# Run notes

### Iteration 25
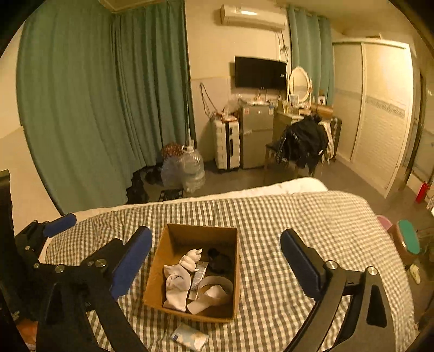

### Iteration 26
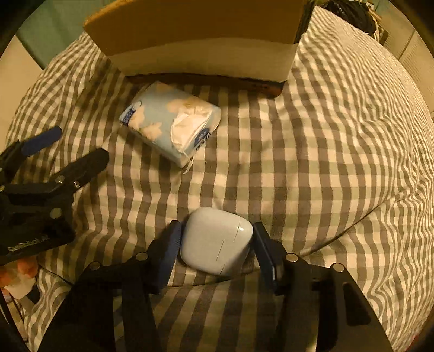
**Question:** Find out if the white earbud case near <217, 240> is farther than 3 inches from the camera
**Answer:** yep

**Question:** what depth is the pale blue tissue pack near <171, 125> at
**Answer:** Close to 4.4 inches.

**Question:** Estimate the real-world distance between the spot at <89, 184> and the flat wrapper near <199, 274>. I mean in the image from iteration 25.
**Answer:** It's about 46.9 inches.

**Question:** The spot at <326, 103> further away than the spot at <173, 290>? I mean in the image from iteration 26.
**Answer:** yep

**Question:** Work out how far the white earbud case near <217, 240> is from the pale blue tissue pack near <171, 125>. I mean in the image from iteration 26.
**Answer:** Looks like 3.4 inches.

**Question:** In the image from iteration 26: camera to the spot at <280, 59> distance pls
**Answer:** Approximately 3.7 inches.

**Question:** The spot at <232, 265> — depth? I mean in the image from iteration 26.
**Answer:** Approximately 4.2 inches.

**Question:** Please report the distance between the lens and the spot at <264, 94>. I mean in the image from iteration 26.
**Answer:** Maybe 5.6 inches.

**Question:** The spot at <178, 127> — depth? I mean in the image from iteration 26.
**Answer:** Estimated at 4.4 inches.

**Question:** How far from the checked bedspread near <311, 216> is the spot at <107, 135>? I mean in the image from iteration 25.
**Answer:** I'd say 71.2 inches.

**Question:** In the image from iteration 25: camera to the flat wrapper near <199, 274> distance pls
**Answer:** Close to 15.1 inches.

